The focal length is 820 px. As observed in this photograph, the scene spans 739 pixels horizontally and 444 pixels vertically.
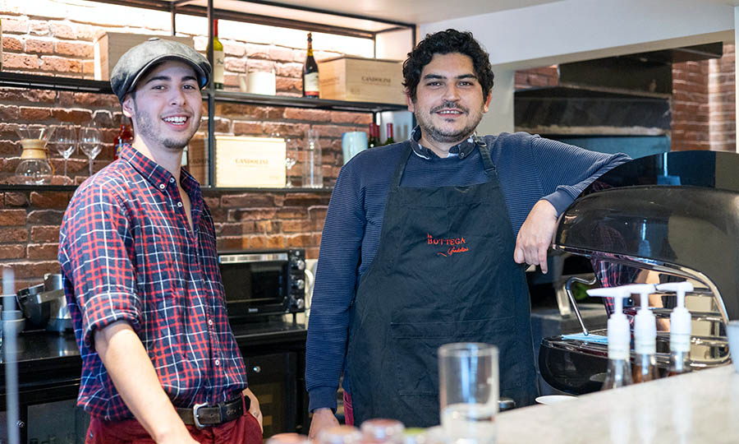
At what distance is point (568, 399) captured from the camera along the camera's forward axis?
1.50m

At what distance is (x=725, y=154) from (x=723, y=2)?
2.09 metres

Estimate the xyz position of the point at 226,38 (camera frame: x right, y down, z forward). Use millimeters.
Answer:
(-733, -939, 4195)

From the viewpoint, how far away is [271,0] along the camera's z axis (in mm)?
4070

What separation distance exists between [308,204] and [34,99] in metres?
1.53

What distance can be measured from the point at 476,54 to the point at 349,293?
2.48 feet

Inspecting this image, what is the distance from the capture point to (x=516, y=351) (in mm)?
2129

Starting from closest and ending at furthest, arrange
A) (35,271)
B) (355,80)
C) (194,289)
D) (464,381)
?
(464,381), (194,289), (35,271), (355,80)

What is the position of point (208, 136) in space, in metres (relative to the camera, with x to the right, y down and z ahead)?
(-0.76, -0.40, 3.86)

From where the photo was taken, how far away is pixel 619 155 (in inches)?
85.1

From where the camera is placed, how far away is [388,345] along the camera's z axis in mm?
2137

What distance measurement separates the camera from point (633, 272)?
68.9 inches

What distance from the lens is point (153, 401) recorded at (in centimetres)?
158

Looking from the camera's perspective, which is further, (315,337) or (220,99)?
(220,99)

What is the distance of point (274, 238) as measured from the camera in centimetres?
443

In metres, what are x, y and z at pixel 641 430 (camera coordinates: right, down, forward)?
(0.35, 0.27, 1.06)

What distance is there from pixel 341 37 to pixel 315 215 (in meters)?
1.02

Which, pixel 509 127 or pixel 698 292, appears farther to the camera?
pixel 509 127

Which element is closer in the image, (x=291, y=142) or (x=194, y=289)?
(x=194, y=289)

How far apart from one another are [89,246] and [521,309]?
111 centimetres

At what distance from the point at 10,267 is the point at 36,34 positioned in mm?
1035

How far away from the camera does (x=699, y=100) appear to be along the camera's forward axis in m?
6.88

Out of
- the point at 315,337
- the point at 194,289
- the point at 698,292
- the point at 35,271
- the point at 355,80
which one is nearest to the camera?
the point at 698,292
